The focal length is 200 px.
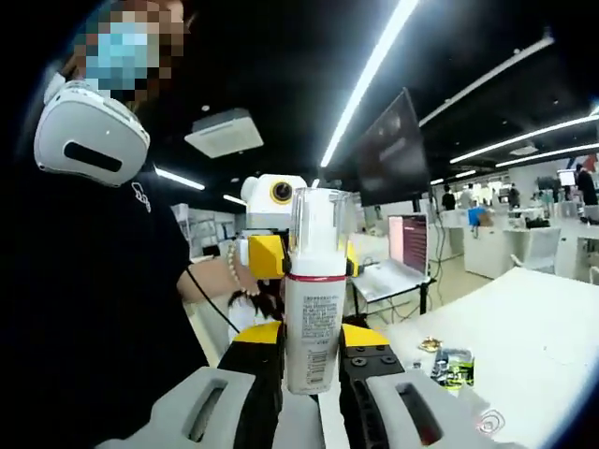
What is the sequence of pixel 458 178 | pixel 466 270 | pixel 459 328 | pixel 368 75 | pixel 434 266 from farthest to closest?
pixel 458 178 > pixel 434 266 > pixel 466 270 > pixel 368 75 > pixel 459 328

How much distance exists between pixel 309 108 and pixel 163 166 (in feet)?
9.751

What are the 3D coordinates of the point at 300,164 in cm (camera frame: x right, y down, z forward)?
(-24.9, -171.6, 464.3)

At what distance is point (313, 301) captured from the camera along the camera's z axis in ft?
0.291

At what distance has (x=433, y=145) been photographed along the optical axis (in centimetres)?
379.2

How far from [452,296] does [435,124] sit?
3.159 metres

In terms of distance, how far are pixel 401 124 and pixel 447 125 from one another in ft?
12.495

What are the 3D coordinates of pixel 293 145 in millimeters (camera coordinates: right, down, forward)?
(-346, -1737, 3592)

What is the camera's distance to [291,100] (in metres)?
2.171

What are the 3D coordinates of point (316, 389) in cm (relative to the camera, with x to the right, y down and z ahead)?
(0.4, 9.6, 9.3)

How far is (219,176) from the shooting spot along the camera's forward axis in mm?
4406

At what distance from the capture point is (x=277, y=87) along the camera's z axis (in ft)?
6.093

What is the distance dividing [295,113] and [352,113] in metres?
0.833

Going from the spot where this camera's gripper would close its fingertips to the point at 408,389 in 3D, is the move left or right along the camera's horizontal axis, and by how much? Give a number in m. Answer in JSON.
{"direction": "right", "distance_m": 0.022}

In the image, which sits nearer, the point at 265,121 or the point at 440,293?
the point at 440,293

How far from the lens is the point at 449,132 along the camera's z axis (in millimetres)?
3055

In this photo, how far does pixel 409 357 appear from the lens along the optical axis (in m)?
0.417

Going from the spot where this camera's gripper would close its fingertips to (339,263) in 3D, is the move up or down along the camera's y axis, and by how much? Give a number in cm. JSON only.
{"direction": "up", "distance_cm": 4.2}

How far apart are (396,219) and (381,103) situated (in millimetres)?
2581

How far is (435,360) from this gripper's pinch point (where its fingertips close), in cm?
48.4

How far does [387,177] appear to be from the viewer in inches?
28.51

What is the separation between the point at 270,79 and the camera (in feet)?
5.566

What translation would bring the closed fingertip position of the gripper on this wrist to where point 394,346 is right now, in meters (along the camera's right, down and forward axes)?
(0.242, 0.287, 0.362)

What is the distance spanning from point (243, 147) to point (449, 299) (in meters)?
3.605

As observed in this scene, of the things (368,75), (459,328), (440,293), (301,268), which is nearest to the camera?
(301,268)

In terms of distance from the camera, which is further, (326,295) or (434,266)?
(434,266)
